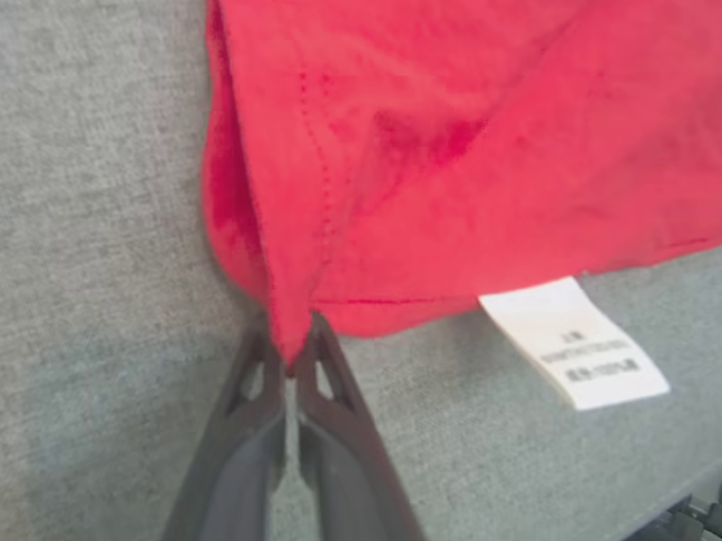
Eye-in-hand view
Taking 20 cm as the threshold, is the garment @ 483,106 beyond it from the camera? Answer: no
How far do you reckon the garment @ 483,106 is from the point at 564,39? Answer: 3.3 cm
In terms of distance to the camera, which is greater: the point at 39,110 or the point at 368,533? Answer: the point at 39,110
How far from the camera would you say the point at 462,461 is? Answer: 13.9 cm
camera to the point at 564,39 distance pls Answer: 14.1 cm
I want to know how far the point at 584,275 is from the camera. Answer: 15.4 cm
What's the camera depth reading for the point at 700,369? Answer: 18.1 cm
The point at 568,455 — depth? Answer: 15.6 cm
